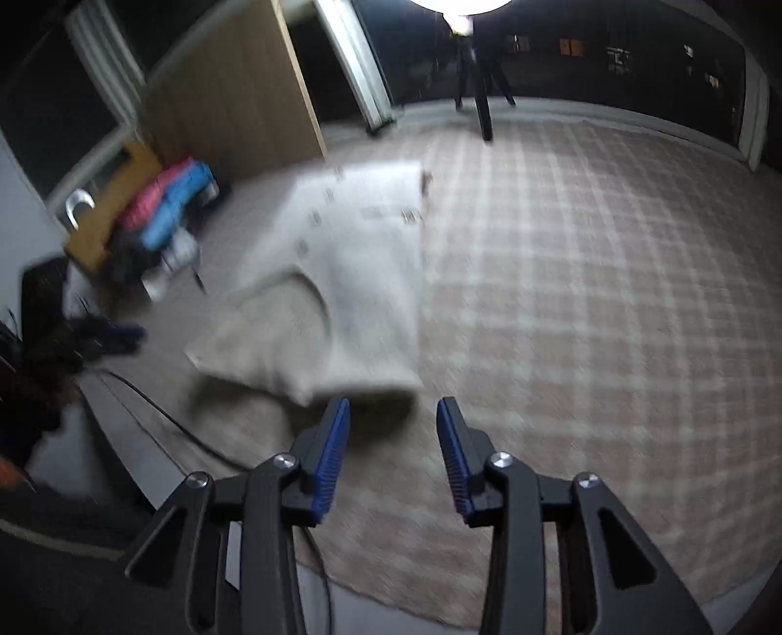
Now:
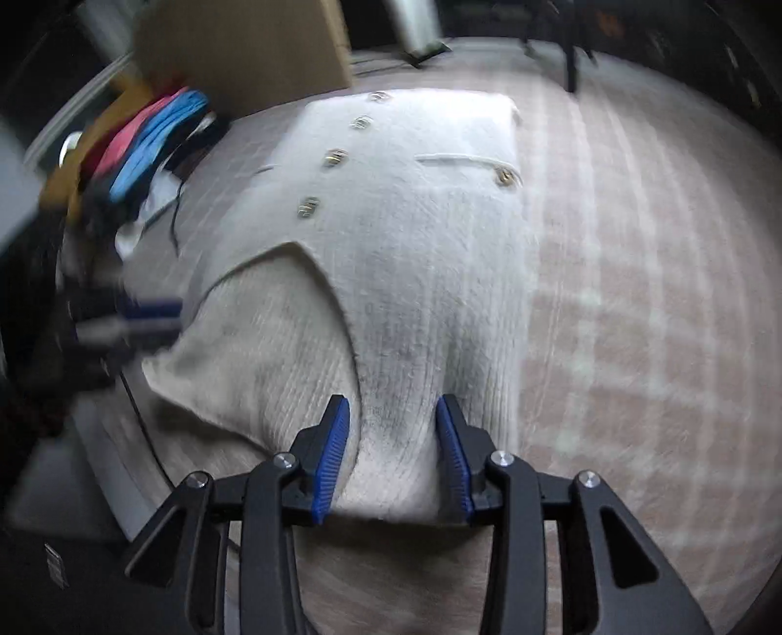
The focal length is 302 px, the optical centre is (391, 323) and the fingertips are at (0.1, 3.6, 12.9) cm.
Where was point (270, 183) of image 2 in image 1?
[271, 237]
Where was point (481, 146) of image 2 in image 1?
[396, 200]
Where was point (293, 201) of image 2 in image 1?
[289, 245]
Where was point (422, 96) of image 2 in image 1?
[367, 169]
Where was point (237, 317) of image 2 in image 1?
[262, 315]
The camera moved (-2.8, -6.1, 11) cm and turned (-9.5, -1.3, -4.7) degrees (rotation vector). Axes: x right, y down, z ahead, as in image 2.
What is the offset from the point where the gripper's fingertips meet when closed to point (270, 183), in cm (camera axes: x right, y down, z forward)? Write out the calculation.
Match in image 1: (271, 237)
Lens distortion: too large to triangulate
Estimated depth ≈ 19.7 cm
Right of the camera ≈ -9.1 cm
Down from the camera ≈ -10.5 cm
From the fingertips = (right, down, depth) − fingertips = (-9.1, -10.5, 19.7) − (0.1, 3.6, 12.9) = (-9.2, -14.1, 6.8) cm
Between the fingers? no
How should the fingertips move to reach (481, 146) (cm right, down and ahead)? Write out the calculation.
Match in image 1: (396, 200)
Lens distortion: too large to triangulate
Estimated depth ≈ 16.0 cm
Right of the camera ≈ 5.7 cm
Down from the camera ≈ -11.1 cm
From the fingertips = (right, down, depth) − fingertips = (5.7, -11.1, 16.0) − (0.1, 3.6, 12.9) = (5.6, -14.7, 3.1) cm
Between the fingers? no
